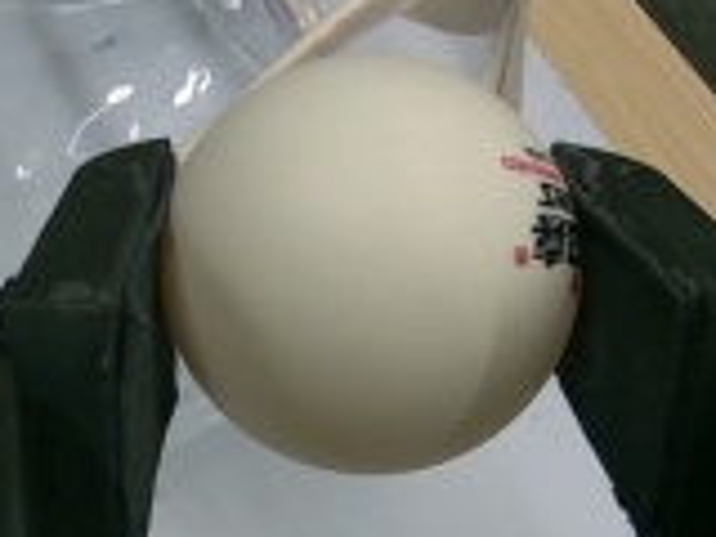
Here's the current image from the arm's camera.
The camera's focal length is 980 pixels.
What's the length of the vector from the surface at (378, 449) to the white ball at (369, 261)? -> 1.7 cm
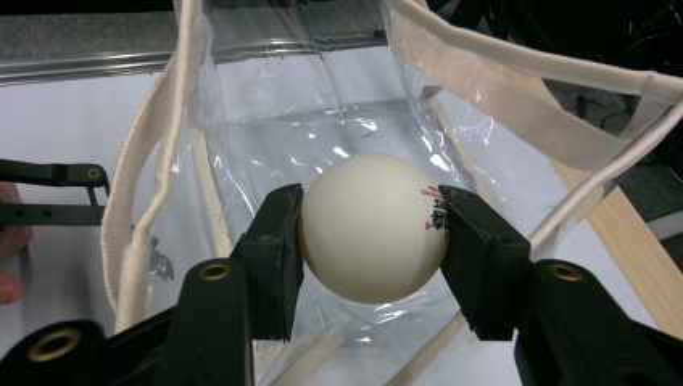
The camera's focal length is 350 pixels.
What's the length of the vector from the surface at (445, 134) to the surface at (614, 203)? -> 21.6 cm
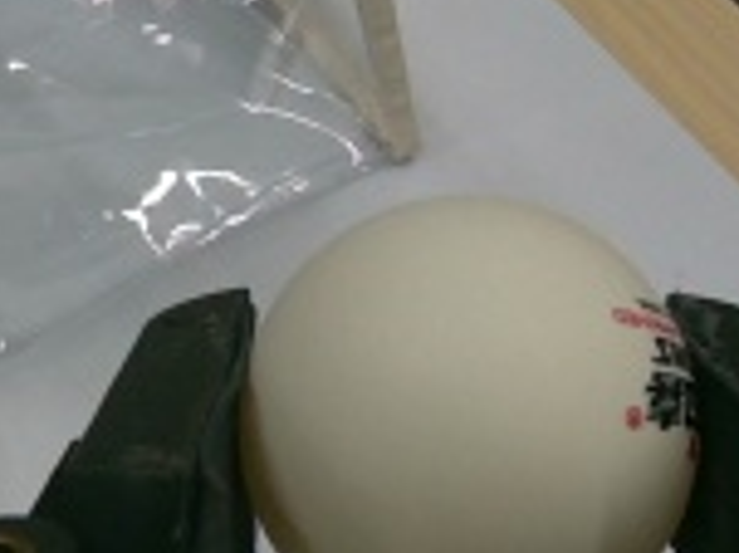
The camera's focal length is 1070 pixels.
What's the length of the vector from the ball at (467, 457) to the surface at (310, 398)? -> 1.4 cm
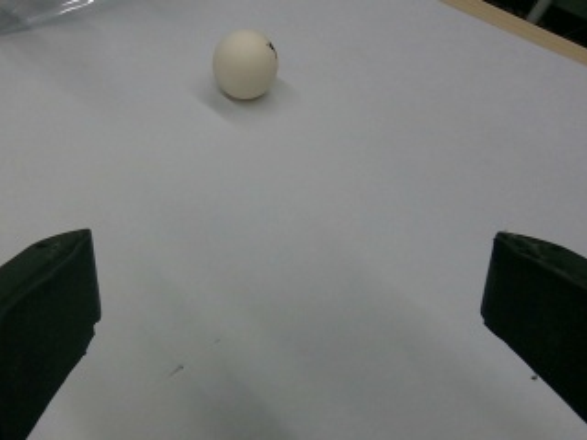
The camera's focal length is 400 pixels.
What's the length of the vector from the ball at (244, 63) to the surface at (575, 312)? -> 20.1 cm
